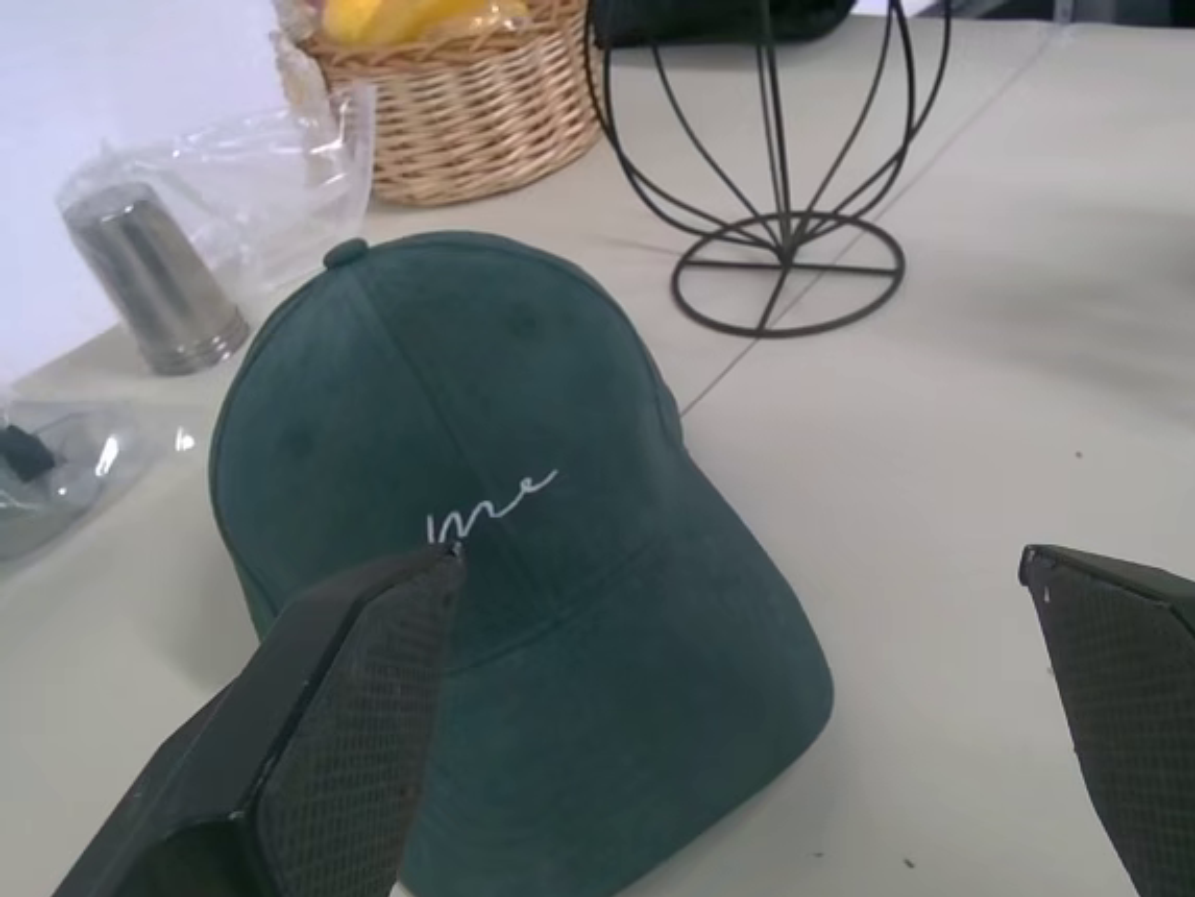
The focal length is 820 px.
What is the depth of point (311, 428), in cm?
20.7
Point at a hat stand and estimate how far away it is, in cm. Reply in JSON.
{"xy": [781, 234], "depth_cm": 43.3}
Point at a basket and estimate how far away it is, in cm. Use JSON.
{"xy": [489, 113], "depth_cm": 50.9}
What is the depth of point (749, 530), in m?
0.268
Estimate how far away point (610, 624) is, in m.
0.217
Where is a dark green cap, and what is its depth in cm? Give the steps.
Position in the image: (455, 386)
Opposite edges: (320, 276), (669, 855)
Apparent span = sqrt((669 - 320)^2 + (855 - 276)^2) = 676 px
Actual span ≈ 17.9 cm
Depth = focal length * actual span / apparent span = 820 * 17.9 / 676 = 21.7 cm
